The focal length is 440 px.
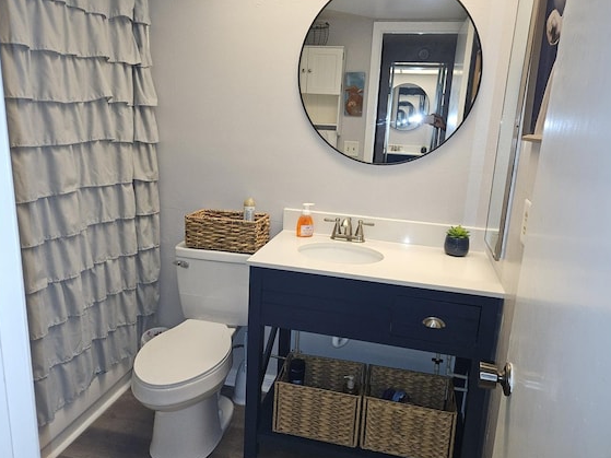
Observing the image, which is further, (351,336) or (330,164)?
(330,164)

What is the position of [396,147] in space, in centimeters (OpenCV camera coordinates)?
(41, -37, 195)

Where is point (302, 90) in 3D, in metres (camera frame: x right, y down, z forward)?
(-0.01, -0.63, 2.01)

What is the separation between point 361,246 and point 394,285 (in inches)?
16.3

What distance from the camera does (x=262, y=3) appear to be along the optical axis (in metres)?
1.96

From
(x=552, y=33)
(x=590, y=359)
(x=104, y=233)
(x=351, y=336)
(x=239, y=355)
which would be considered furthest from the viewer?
(x=239, y=355)

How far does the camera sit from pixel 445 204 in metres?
1.96

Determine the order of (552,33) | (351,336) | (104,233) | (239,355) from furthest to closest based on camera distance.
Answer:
1. (239,355)
2. (104,233)
3. (351,336)
4. (552,33)

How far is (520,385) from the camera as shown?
79 centimetres

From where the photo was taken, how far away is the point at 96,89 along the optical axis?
1.78m

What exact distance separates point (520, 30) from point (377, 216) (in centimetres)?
94

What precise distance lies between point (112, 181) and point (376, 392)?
1.48m

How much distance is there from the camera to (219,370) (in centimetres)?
180

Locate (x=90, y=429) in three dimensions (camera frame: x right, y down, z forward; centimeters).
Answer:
(-97, 90, 204)

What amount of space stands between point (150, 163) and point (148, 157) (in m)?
0.03

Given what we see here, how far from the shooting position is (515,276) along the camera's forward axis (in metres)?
1.36

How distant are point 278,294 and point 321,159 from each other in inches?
27.8

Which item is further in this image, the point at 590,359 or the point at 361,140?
the point at 361,140

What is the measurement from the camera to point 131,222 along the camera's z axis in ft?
6.79

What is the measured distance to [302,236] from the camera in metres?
2.05

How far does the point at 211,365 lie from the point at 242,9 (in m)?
1.56

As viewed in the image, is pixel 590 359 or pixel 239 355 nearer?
pixel 590 359

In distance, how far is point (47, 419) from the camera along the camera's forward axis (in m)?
1.73
